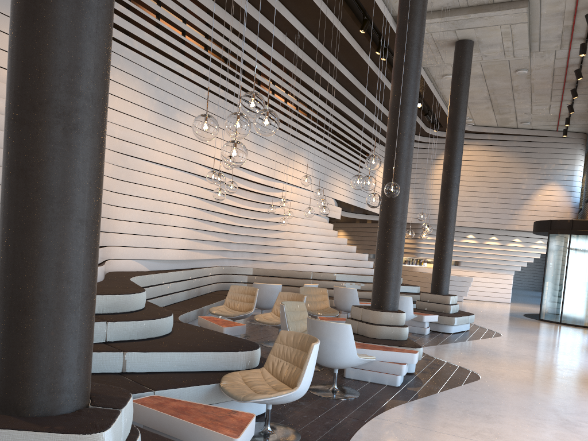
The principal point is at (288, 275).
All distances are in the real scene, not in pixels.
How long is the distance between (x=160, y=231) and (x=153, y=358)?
412 cm

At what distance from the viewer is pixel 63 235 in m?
1.94

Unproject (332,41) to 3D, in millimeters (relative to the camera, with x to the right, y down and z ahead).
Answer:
(913, -4853, 10490)

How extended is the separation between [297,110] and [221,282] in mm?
4339

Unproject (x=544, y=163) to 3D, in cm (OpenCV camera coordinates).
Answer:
(882, -386, 1744)

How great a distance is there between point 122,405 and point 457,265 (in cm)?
1894

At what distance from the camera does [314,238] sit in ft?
40.4

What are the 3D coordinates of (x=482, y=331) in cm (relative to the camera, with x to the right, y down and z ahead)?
(418, 120, 1088)

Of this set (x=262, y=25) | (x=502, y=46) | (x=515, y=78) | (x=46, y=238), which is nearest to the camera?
(x=46, y=238)

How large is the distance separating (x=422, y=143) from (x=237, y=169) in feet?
35.4

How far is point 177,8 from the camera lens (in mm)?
7717

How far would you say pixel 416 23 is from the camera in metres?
6.55

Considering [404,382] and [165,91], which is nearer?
[404,382]

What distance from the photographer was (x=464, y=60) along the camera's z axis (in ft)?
34.3

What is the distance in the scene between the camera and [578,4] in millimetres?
8956

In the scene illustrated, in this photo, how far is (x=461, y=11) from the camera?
9419 mm

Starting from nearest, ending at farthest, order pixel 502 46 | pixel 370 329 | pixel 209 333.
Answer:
pixel 209 333 < pixel 370 329 < pixel 502 46

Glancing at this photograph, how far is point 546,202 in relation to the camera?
57.3ft

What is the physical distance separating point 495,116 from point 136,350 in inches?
612

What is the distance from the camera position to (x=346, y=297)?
9778 mm

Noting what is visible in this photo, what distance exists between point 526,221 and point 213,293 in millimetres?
12438

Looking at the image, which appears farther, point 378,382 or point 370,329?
point 370,329
